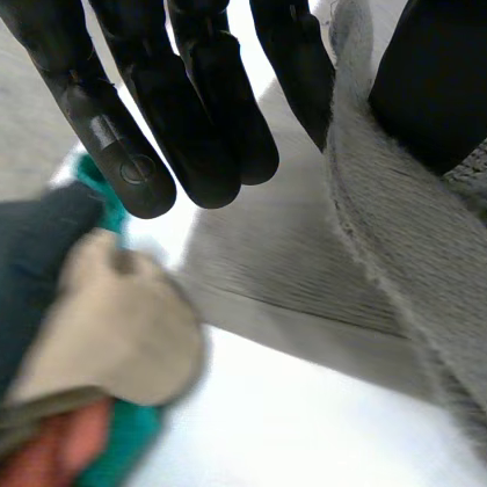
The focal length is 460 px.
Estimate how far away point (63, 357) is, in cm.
18.1
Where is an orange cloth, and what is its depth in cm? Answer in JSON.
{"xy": [71, 440], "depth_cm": 19.6}
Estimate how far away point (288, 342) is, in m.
0.196
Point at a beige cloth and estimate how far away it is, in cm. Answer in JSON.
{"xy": [120, 335], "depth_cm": 18.9}
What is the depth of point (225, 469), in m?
0.189
